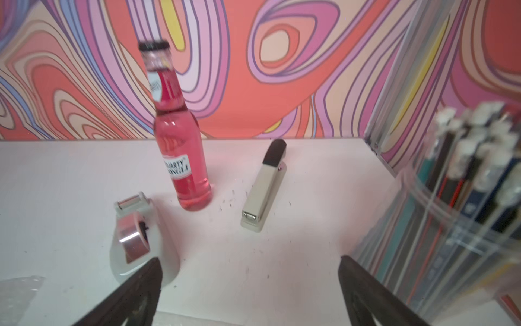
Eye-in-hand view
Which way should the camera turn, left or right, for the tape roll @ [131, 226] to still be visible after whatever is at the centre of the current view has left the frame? Left.
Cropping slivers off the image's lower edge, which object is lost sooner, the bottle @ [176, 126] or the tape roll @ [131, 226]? The tape roll.
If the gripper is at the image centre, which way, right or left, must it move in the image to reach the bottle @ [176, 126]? Left.
